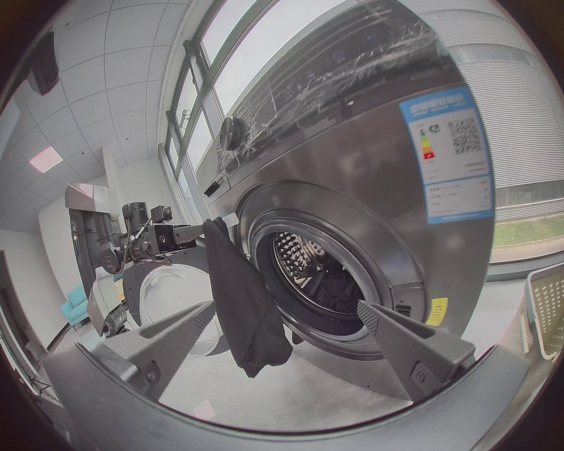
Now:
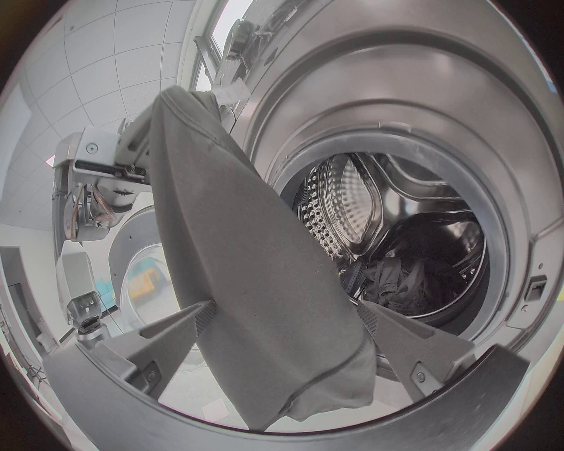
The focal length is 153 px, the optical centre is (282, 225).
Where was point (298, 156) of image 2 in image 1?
[268, 225]
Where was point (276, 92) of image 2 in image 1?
[255, 187]
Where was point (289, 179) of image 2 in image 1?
[263, 234]
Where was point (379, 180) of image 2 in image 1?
hidden
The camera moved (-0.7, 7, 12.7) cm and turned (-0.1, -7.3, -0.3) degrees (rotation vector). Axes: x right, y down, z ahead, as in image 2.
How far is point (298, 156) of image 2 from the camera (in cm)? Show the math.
Same point in image 1: (268, 225)
Lens distortion: small
With the camera's turn undone = (268, 225) rotated by (0.1, 7.3, 0.3) degrees = (288, 225)
Parallax in y = 225 − 156 = 69 px
Pixels from centre = 225 − 225 = 0 px
Depth = (focal length × move down − pixels from centre × move ahead) / parallax = (153 × 7 − 0 × 12.7) / 69 = (1071 − 0) / 69 = 1071 / 69 = 15.5 cm
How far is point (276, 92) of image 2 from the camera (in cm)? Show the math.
Same point in image 1: (255, 187)
Lens distortion: too large to triangulate
Estimated depth ≈ 12.5 cm
